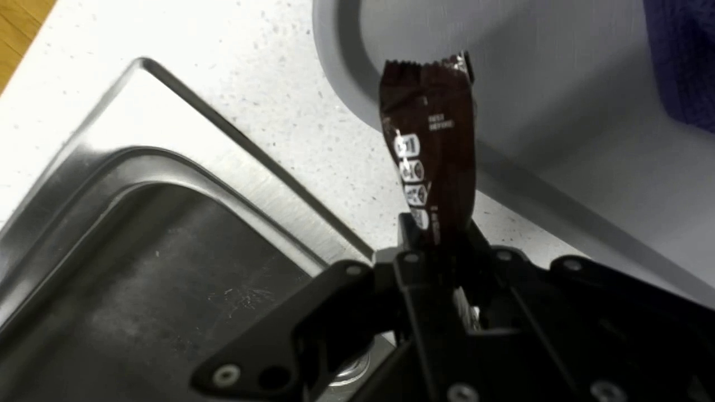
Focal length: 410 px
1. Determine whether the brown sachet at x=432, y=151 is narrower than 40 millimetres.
yes
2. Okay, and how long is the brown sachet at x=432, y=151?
I'd put the brown sachet at x=432, y=151 at 59 millimetres.
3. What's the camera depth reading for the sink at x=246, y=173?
Somewhere near 242 millimetres.
